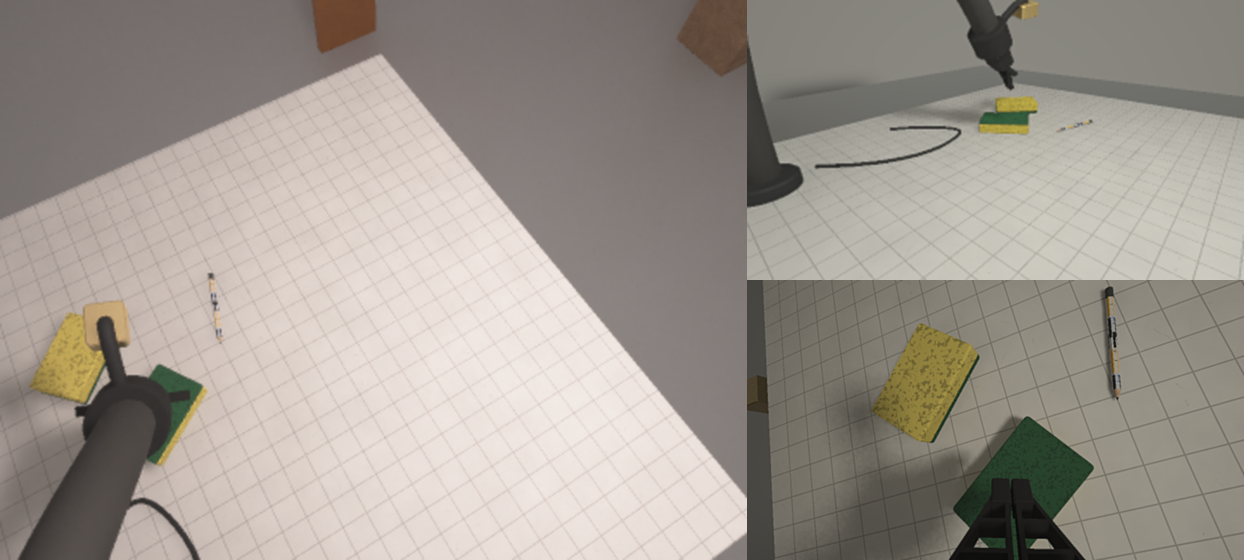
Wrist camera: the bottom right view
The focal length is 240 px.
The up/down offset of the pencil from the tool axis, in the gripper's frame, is 6.9 cm up.
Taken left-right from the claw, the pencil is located 9.6 cm right.
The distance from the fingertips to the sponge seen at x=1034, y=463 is 6.6 cm.
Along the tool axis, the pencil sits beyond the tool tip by 11.3 cm.
